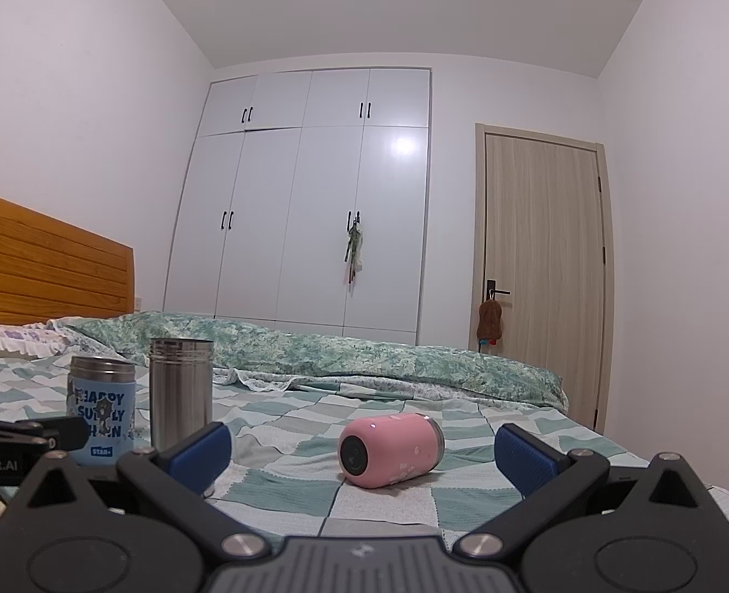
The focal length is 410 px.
**Question:** the pink cup at <391, 449> or the spot at pixel <605, 233> nearer to camera
**Answer:** The pink cup at <391, 449>

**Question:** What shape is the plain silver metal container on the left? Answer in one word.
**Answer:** Cylindrical

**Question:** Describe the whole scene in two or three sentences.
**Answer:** A bedroom with white walls is seen from just above a bed covered in a checked sheet, with a rolled or folded patterned quilt across it. Three metal or coated containers are on the bed, one of them lying on its side. Behind the bed are a tall white wardrobe and a closed wooden door.

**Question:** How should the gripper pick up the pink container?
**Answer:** Grip gently around its sides; it may roll.

**Question:** Range to the spot at pixel <265, 259> (m)?
**Answer:** 2.54 m

